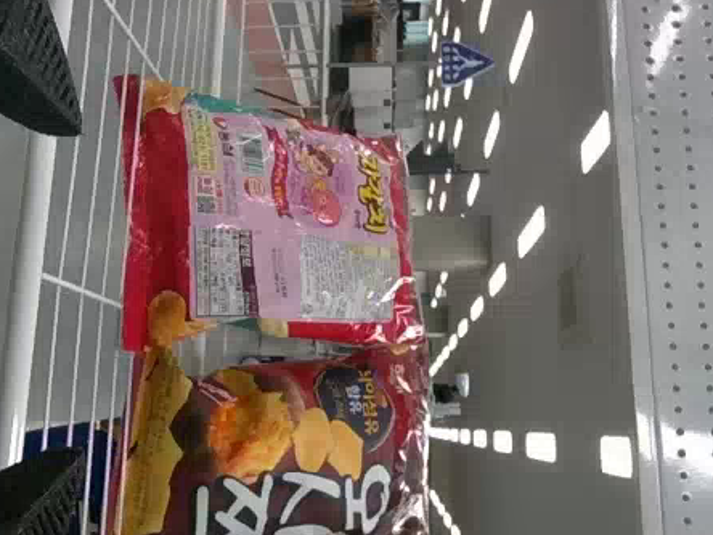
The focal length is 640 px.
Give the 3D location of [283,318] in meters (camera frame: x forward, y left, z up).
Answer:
(0.409, 0.048, -0.034)

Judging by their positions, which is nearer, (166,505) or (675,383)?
(166,505)

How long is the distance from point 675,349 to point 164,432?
0.385 metres

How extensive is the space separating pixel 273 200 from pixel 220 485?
0.185m

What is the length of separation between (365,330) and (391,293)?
0.037m

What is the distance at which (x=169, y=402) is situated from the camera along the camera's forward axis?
0.383m

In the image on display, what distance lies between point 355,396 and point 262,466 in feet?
0.295

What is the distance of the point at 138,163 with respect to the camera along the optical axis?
0.388 metres

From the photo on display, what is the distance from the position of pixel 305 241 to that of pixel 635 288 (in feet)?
0.869

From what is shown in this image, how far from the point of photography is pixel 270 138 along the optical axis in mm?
433

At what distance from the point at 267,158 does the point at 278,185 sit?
20 mm

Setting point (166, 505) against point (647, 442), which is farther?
point (647, 442)

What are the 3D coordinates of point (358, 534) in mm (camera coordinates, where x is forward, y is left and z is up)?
(430, -2, -185)

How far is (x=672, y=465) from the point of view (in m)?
0.475

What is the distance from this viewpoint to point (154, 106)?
0.399 m

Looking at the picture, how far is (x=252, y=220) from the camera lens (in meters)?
0.407

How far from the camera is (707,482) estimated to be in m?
0.471

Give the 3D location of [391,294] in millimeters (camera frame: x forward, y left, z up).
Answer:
(489, -26, -21)

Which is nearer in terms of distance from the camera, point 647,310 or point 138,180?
point 138,180

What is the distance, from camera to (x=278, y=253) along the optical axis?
1.360 feet

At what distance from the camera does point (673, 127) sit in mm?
531
